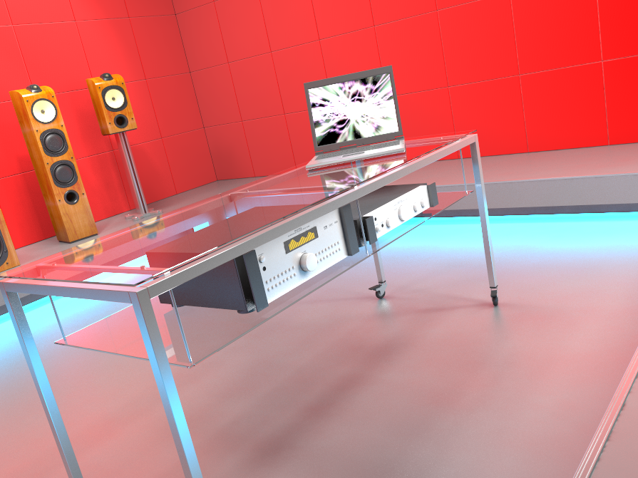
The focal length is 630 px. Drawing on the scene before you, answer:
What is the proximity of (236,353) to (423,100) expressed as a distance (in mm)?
2625

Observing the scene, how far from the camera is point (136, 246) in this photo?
59.5 inches

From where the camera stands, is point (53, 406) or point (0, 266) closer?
point (53, 406)

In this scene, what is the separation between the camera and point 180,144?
5679 mm

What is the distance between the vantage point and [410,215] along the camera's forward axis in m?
2.03

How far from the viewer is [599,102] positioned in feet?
12.3

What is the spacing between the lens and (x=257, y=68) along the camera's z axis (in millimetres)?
5278

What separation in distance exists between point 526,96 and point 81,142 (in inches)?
129

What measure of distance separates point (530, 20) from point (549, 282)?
2014 mm

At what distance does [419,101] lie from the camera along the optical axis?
4.48m

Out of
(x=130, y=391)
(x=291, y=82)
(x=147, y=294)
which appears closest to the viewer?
(x=147, y=294)

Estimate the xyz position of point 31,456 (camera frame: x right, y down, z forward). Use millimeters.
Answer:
(-935, 710, 2069)

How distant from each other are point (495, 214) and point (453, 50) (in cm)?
122

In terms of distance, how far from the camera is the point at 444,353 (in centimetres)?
216

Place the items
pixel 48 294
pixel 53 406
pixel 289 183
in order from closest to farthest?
pixel 48 294 < pixel 53 406 < pixel 289 183

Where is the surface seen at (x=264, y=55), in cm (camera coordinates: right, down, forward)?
(-45, -150, 519)

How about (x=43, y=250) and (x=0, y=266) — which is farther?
(x=43, y=250)

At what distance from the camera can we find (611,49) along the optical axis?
3637 mm

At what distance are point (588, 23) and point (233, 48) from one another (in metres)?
2.87

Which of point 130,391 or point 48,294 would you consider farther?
point 130,391

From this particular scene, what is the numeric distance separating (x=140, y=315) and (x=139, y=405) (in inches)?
47.5

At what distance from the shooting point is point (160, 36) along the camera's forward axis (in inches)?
217

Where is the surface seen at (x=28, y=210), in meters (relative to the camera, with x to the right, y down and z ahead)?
(-2.09, -0.20, 4.61)
